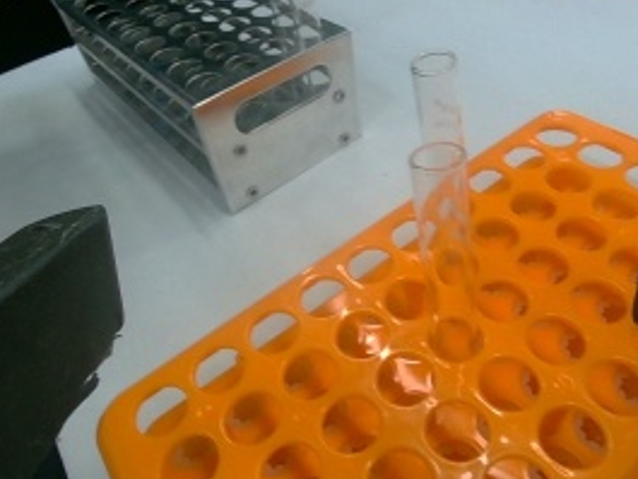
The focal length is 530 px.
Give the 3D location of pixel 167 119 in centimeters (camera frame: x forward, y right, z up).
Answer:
(31.5, -9.1, 7.2)

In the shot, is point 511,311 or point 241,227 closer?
point 511,311

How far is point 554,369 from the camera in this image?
0.525ft

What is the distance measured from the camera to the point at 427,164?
5.22 inches

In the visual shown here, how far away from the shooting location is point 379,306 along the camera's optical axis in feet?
0.62

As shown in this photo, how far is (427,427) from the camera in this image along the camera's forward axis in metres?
0.16

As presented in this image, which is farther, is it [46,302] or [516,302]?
[516,302]

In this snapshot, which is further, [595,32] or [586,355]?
[595,32]

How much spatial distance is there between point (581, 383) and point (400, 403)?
55mm

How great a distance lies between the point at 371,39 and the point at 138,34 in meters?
0.19

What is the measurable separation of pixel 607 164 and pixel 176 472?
21.1cm

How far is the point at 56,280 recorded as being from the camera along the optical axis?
74mm

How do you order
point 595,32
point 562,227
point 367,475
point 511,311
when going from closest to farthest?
point 367,475 < point 511,311 < point 562,227 < point 595,32

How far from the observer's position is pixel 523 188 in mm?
215

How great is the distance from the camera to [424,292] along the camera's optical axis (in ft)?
0.62

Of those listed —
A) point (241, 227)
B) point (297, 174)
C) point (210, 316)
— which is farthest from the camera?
point (297, 174)

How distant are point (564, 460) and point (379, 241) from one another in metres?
0.10

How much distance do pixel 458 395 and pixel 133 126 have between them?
1.065 feet

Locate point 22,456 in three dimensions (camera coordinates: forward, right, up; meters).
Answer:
(0.067, -0.037, -0.027)

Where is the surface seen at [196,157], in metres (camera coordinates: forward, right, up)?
(0.305, -0.071, 0.048)

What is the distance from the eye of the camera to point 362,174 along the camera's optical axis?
0.31 m

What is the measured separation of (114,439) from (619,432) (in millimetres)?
151

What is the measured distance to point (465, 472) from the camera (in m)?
0.14
